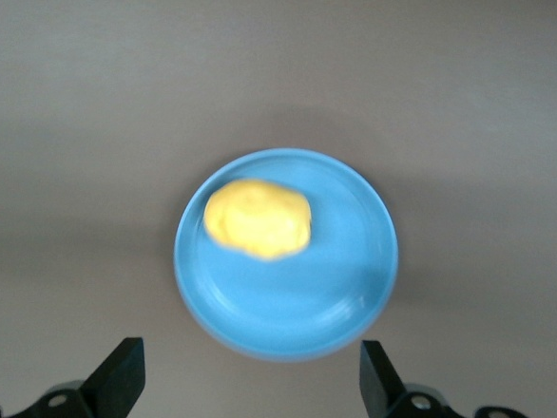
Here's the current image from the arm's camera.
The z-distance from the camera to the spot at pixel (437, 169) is 32.9 centimeters.
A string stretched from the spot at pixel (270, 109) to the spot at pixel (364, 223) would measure 13.1 centimeters.
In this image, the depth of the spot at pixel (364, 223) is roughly 33.4 centimeters.
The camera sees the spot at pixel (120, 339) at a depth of 37.1 centimeters.
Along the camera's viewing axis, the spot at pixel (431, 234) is 34.2 centimeters out.
